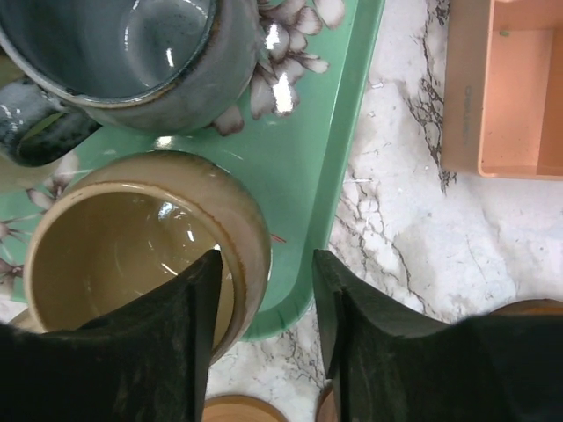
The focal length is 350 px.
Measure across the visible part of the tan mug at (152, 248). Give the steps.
Actual size ≈ 9.2 cm
Opposite edges: (38, 226), (268, 272)
Apparent size = √((268 − 38)² + (272 − 226)²) = 235 px
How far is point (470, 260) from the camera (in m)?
0.228
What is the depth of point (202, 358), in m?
0.110
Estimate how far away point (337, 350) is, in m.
0.093
